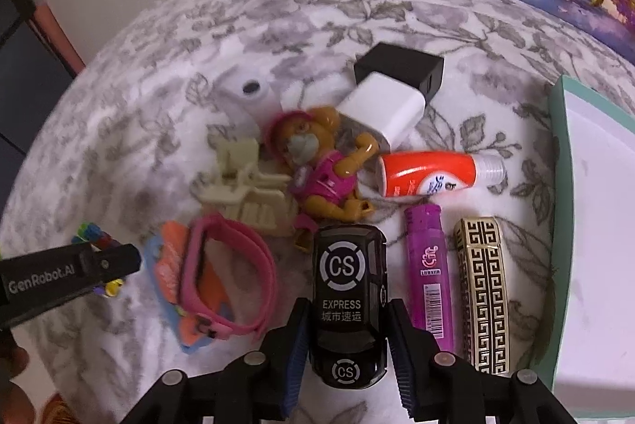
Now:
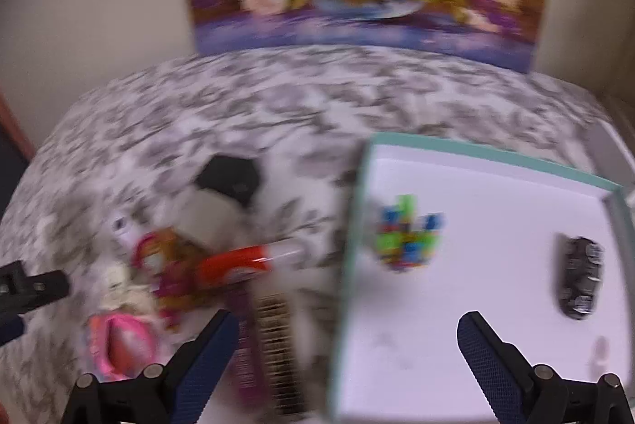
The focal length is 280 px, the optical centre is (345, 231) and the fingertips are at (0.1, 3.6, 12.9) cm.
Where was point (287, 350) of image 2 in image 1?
[499, 289]
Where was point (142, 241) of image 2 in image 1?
[280, 117]
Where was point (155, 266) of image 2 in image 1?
[303, 152]
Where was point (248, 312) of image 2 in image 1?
[439, 235]
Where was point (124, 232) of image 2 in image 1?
[259, 100]
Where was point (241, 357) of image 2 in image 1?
[430, 295]
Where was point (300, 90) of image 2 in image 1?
[458, 12]
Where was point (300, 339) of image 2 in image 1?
[505, 278]
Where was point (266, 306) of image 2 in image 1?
[478, 229]
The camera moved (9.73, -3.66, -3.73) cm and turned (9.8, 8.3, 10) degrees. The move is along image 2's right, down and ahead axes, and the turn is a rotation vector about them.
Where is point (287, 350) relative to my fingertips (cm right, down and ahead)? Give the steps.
Match in image 1: (499, 289)
Lens distortion: too large to triangulate
Depth by eye ≈ 16.0 cm
Right of the camera ≈ -3.6 cm
Down from the camera ≈ 7.3 cm
Offset = (right, down, depth) - fingertips = (-3.6, 7.3, 16.0) - (0.1, 3.6, 12.9) = (-3.7, 3.7, 3.1) cm
Would the fingertips close on that exact spot? no
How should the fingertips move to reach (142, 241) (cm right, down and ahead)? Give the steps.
Match in image 1: (280, 117)
Lens distortion: too large to triangulate
Depth by eye ≈ 17.7 cm
Right of the camera ≈ -15.9 cm
Down from the camera ≈ 0.7 cm
Offset = (right, down, depth) - fingertips = (-15.9, 0.7, 17.7) - (0.1, 3.6, 12.9) = (-16.0, -2.9, 4.8) cm
Would the fingertips close on that exact spot? no
